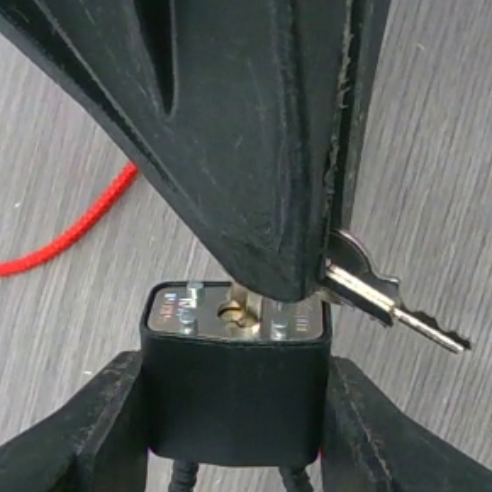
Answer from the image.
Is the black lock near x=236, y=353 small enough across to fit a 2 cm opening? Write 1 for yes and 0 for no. 0
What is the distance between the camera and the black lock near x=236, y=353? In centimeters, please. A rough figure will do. 12
